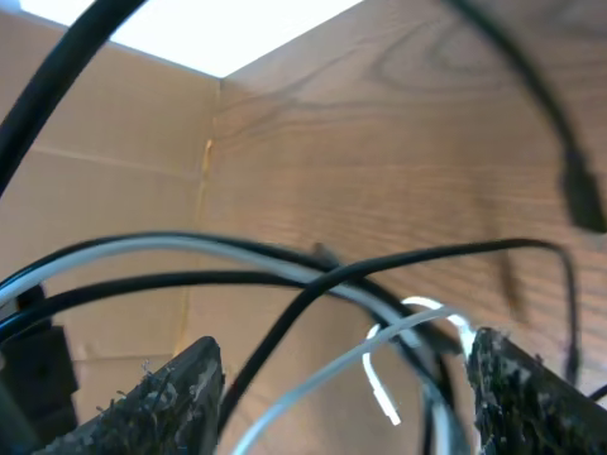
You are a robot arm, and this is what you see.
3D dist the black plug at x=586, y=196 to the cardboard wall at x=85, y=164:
791 millimeters
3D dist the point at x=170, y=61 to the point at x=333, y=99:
454 millimeters
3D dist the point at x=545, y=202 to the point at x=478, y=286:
83 millimeters
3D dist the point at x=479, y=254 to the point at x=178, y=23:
584 millimeters
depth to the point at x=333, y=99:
526 millimeters
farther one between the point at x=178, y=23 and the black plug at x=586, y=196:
the point at x=178, y=23
